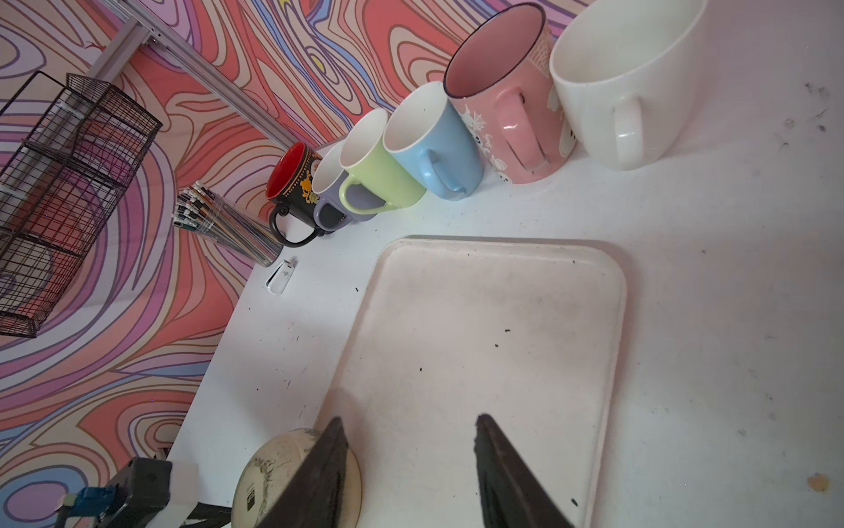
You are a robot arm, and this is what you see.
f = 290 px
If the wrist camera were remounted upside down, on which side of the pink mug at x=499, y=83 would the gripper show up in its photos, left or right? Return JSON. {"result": "right"}
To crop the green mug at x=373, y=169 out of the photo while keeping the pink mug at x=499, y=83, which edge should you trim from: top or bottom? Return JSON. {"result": "bottom"}
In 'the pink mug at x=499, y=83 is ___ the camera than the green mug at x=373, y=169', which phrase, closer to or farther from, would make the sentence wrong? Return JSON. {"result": "farther from"}
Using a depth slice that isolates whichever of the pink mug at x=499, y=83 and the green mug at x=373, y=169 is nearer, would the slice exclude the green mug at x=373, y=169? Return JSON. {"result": "yes"}
